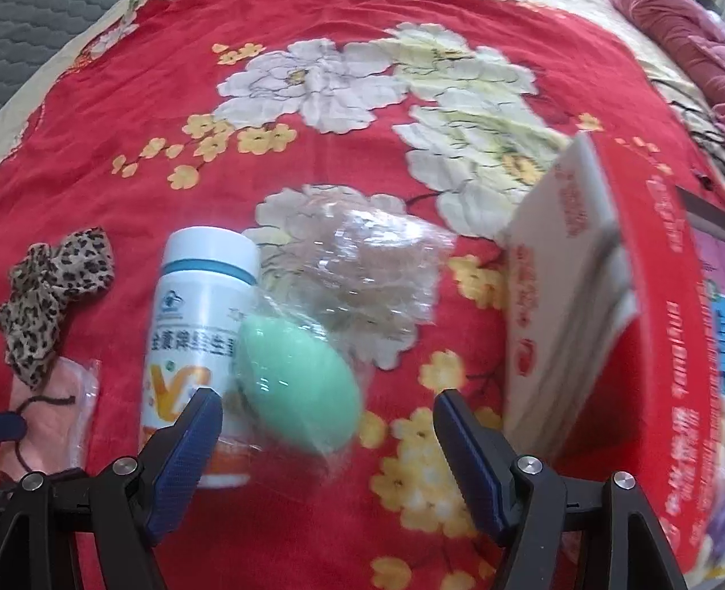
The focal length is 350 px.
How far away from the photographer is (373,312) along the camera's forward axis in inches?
5.92

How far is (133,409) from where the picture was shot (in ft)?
0.462

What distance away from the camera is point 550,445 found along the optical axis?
105 mm

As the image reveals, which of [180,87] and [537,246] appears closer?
[537,246]

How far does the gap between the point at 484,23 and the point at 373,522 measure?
48.4 cm

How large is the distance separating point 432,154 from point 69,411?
0.260m

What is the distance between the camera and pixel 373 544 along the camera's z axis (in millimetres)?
126

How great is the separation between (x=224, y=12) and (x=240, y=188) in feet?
1.119

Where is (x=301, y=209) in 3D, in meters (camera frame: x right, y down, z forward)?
(-0.033, -0.048, 0.189)

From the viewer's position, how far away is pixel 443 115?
23.1 centimetres

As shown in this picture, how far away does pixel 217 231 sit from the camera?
0.143 m

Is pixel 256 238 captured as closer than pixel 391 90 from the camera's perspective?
Yes

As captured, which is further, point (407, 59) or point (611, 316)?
point (407, 59)

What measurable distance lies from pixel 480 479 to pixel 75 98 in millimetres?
498

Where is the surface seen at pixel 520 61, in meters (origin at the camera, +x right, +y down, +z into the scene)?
(0.170, -0.240, 0.280)

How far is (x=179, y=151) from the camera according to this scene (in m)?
0.215

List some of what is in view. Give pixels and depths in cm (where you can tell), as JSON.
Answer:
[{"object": "scrunchie", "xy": [53, 298], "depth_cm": 13.7}, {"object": "pink quilt", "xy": [709, 59]}, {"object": "clear bag", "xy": [298, 384]}, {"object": "white bottle", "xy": [193, 350], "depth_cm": 12.1}]

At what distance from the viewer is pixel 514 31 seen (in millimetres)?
313
